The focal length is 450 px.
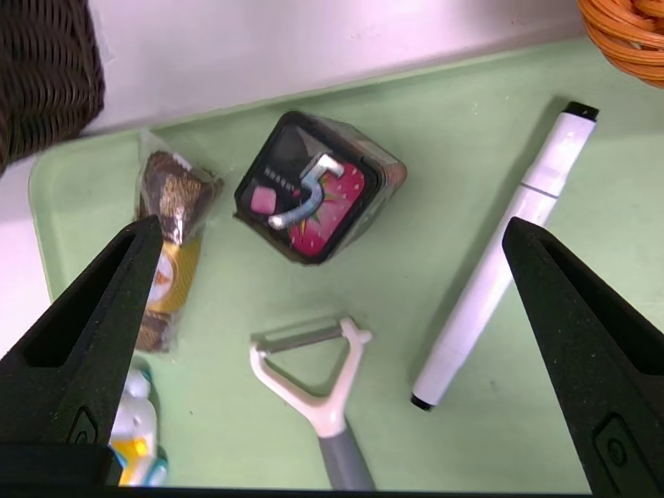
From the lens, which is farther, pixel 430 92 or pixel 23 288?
pixel 23 288

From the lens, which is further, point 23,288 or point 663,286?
point 23,288

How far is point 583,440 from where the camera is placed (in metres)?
0.09

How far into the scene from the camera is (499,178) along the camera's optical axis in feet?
0.70

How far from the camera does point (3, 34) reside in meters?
0.18

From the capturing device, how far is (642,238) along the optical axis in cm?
20.4

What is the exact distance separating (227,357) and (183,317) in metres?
0.04

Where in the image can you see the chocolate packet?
(171, 255)

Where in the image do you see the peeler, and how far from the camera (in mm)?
[317, 388], 253 mm

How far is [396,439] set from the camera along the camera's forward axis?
247mm

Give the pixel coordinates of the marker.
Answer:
[497,256]

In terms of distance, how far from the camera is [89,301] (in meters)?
0.09

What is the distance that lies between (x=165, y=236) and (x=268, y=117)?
82 millimetres

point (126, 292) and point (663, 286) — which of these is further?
point (663, 286)

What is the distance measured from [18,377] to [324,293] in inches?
7.13

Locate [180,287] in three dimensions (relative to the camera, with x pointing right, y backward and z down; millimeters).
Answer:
(-84, -242, 21)

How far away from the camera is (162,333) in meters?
0.25

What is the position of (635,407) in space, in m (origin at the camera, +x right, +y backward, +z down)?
(0.050, -0.078, 0.026)

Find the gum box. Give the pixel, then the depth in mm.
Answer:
[317, 190], 151 mm

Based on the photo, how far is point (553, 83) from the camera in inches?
8.01

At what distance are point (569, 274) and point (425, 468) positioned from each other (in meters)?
0.18
